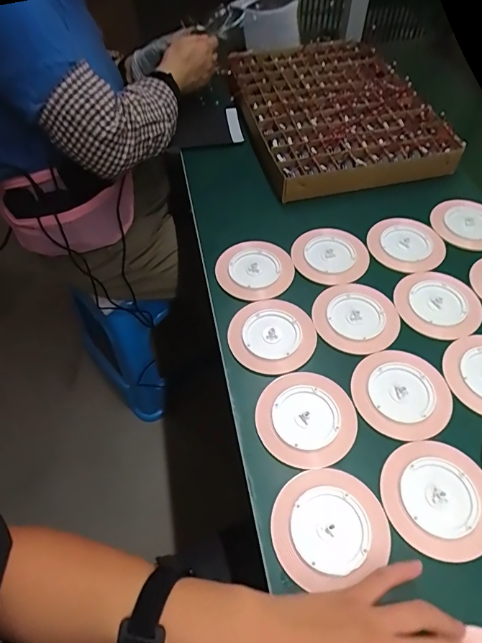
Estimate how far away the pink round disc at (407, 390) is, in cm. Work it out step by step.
Endpoints: (351, 397), (452, 397)
True span ≈ 10.6 cm
Span in pixels = 452 - 351 = 101 px
Focal length ≈ 410 px
Distance = focal length * true span / span in pixels = 410 * 10.6 / 101 = 43.0 cm
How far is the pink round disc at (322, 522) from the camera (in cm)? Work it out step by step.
Endpoints: (330, 468), (330, 591)
True span ≈ 10.9 cm
Span in pixels = 591 - 468 = 123 px
Distance = focal length * true span / span in pixels = 410 * 10.9 / 123 = 36.3 cm
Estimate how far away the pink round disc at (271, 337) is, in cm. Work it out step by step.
Endpoints: (227, 337), (317, 337)
True span ≈ 10.5 cm
Span in pixels = 317 - 227 = 90 px
Distance = focal length * true span / span in pixels = 410 * 10.5 / 90 = 47.8 cm
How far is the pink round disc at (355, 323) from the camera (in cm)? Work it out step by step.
Endpoints: (312, 319), (400, 319)
True span ≈ 10.6 cm
Span in pixels = 400 - 312 = 88 px
Distance = focal length * true span / span in pixels = 410 * 10.6 / 88 = 49.4 cm
